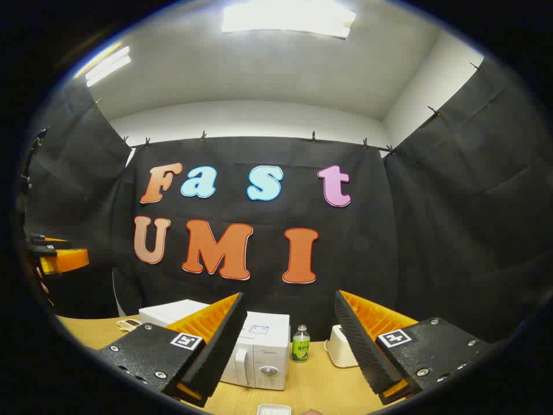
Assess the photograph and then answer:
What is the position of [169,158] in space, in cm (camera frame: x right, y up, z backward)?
(-68.3, 35.4, -97.0)

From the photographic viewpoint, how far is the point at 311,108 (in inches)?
81.12

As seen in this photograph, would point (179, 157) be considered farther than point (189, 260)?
Yes

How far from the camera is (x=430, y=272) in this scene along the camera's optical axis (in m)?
0.560

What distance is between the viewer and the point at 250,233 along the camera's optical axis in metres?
0.880

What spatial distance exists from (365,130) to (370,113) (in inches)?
15.48

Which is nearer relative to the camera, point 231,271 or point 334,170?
point 231,271

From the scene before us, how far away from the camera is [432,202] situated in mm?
671

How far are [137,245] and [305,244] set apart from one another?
91.7 cm

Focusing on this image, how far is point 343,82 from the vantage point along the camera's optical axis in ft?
5.134

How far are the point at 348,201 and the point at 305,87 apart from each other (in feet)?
6.153

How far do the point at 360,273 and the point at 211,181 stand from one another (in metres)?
0.955

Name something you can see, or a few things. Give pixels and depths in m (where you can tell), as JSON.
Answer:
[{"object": "green-labelled bottle", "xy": [300, 344], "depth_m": 0.456}, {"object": "cream-coloured appliance", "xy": [343, 347]}, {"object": "small white dish", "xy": [274, 410]}]

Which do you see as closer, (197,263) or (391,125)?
(197,263)

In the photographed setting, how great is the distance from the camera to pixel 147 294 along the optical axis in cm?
70.1

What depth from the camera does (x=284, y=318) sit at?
0.541 metres

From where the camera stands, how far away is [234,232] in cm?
87.9

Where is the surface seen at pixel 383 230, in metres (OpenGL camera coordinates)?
(0.581, -0.138, -0.861)
